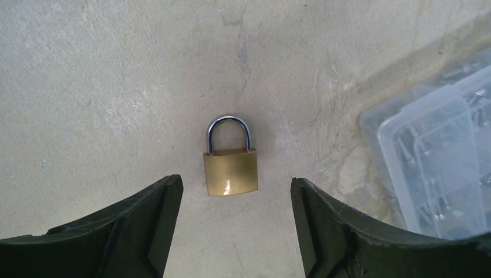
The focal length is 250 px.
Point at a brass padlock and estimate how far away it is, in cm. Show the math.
Position in the image: (230, 164)
Edges: (225, 115), (234, 194)
Size in the image = √((234 - 225)² + (194 - 115)²) = 80 px
Actual size ≈ 5.6 cm
Depth = focal length · actual size / size in the image = 250 · 5.6 / 80 = 17.5 cm
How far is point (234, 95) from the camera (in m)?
0.17
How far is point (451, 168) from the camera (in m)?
0.16
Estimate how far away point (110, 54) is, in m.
0.15
